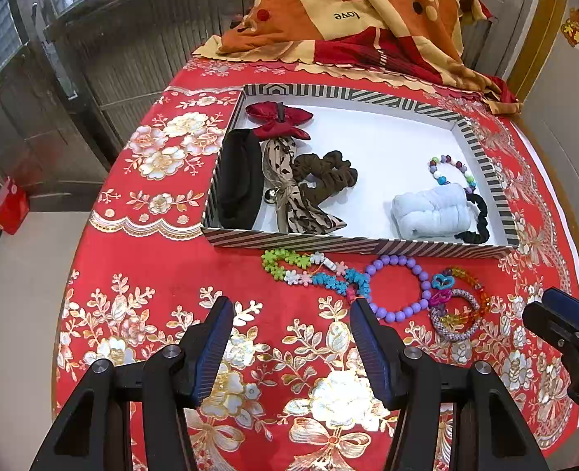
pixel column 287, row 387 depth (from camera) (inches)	7.0
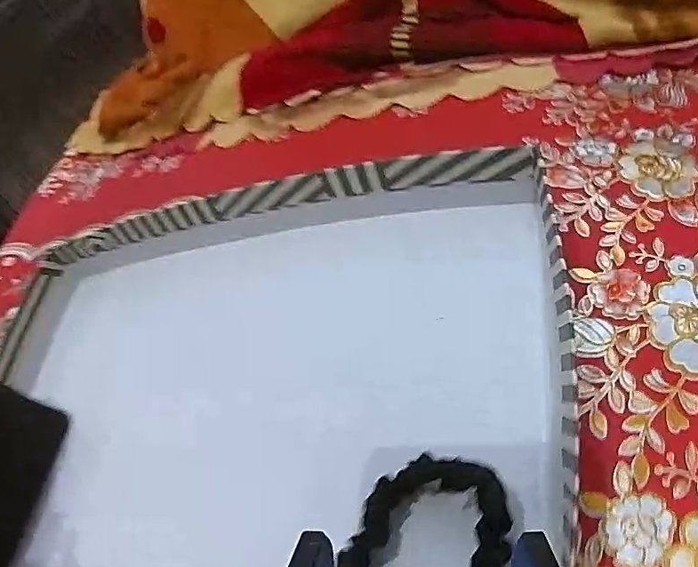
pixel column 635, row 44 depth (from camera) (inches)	13.8
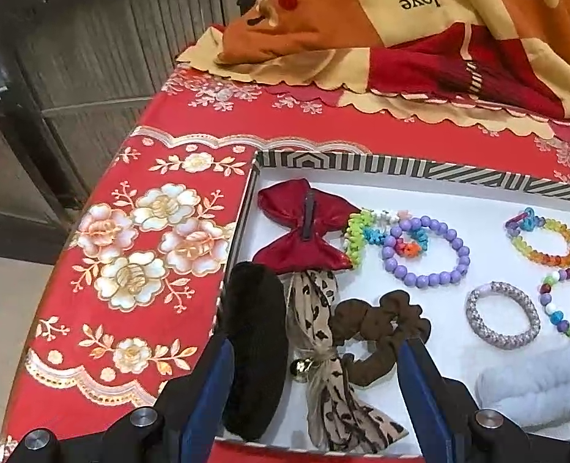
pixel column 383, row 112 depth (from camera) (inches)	15.8
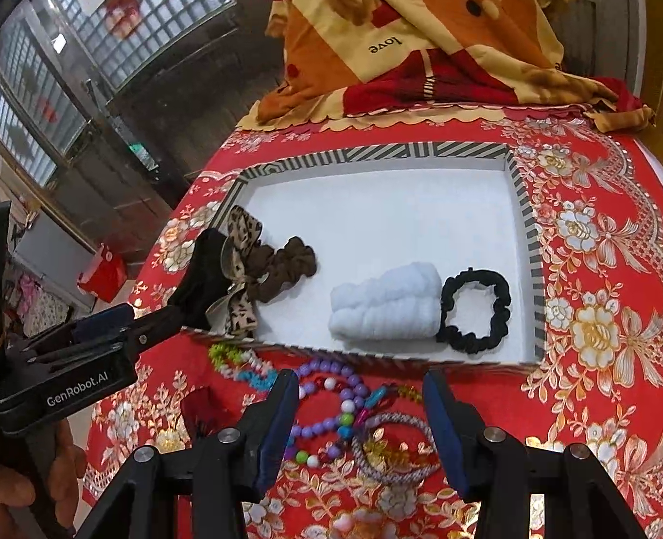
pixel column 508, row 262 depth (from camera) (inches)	8.7
